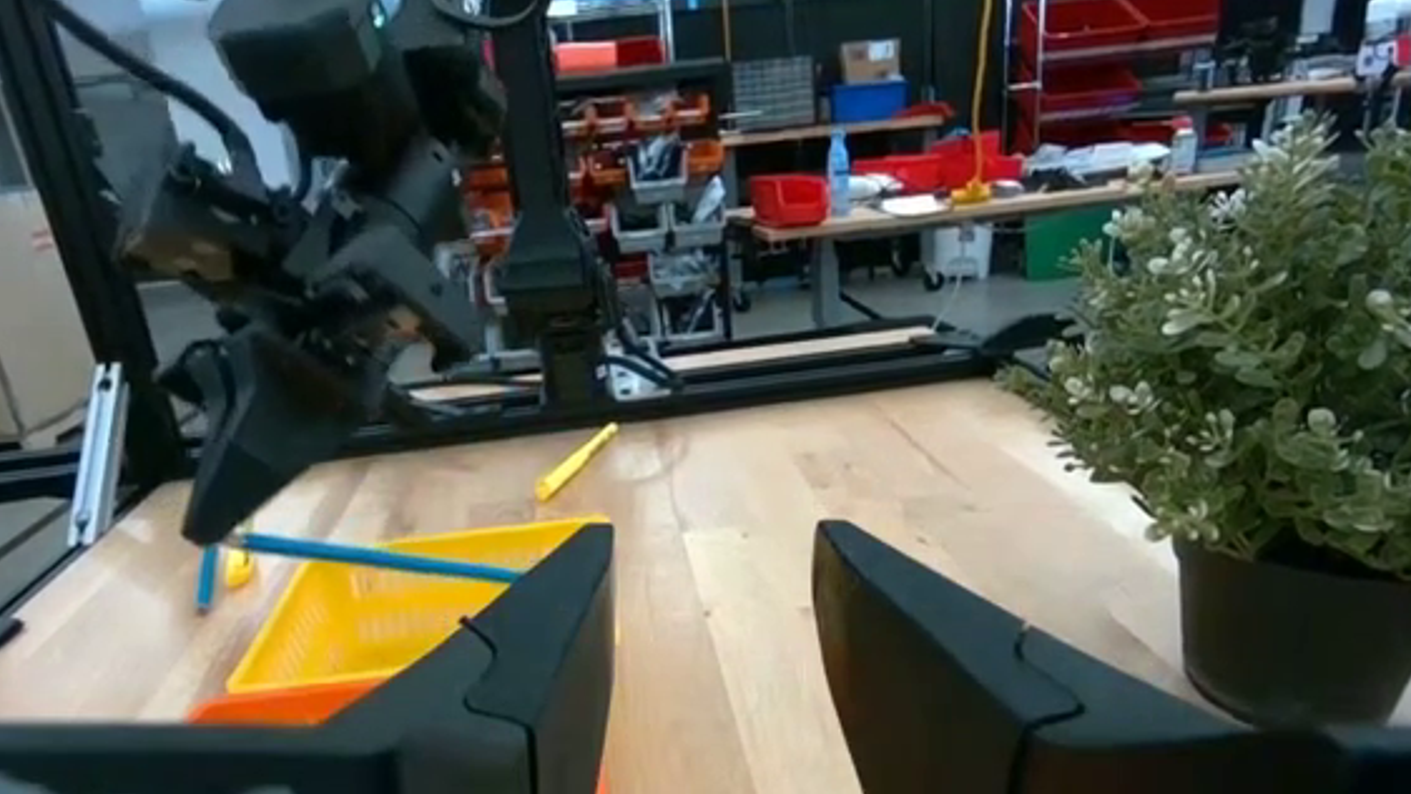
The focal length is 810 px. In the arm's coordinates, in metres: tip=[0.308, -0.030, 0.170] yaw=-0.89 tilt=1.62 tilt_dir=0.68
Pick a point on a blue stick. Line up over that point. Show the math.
Blue stick: pixel (375, 559)
Where the gripper would land: below the image
Error right in the image ≈ -0.154 m
Error up in the image ≈ 0.259 m
Image right, in the arm's axes = (cos(yaw), sin(yaw)) = (cos(-0.89), sin(-0.89)) = (0.629, -0.777)
Image up, in the arm's axes = (-sin(yaw), cos(yaw)) = (0.777, 0.629)
Move = error right × image right + error up × image up = -0.154 × (0.629, -0.777) + 0.259 × (0.777, 0.629) = (0.104, 0.283) m
Target = tip + move = (0.308, -0.030) + (0.104, 0.283) = (0.412, 0.253) m
Distance to move = √(0.104² + 0.283²) = 0.302 m
Lined up before the move (within 0.02 m)? 0.302 ≥ 0.02, so no
